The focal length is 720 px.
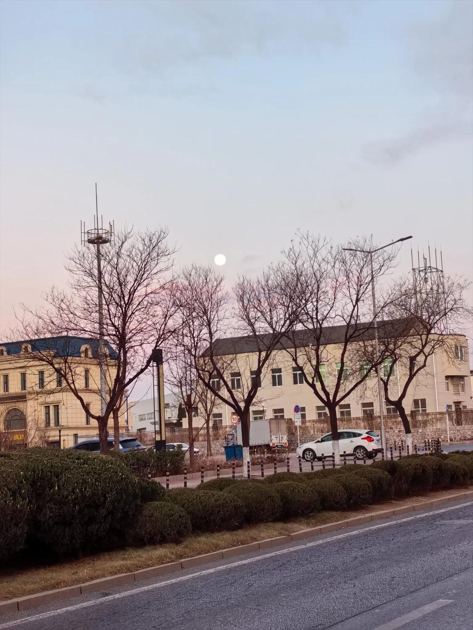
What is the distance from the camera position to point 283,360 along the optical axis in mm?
70250

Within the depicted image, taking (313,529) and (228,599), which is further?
(313,529)

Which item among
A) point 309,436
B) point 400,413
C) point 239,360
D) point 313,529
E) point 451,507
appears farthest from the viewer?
point 239,360

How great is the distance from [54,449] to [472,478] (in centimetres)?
1337

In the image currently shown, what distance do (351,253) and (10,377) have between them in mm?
48699

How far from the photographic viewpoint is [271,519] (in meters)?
12.9

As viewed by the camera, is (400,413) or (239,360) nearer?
(400,413)

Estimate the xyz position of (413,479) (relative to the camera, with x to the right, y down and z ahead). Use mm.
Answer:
(4289, 3984, 17469)

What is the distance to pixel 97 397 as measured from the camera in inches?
2694

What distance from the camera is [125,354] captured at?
73.8 ft

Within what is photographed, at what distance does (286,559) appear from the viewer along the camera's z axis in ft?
33.5

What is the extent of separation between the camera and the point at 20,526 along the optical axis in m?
8.88

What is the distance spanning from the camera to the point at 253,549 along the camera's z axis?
1118cm

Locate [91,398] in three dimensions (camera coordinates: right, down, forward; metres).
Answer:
(-13.59, 7.81, 67.50)

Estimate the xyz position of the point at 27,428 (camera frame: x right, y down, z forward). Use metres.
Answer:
(-14.73, 8.02, 50.84)

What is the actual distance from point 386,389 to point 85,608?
99.6ft

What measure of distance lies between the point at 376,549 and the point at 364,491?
427cm

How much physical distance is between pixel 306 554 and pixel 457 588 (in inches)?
128

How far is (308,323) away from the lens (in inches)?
1126

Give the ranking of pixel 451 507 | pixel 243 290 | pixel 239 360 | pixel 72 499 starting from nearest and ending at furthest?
pixel 72 499, pixel 451 507, pixel 243 290, pixel 239 360

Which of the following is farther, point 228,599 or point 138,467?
point 138,467

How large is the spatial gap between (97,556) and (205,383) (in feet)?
54.1

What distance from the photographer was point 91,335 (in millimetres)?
24141
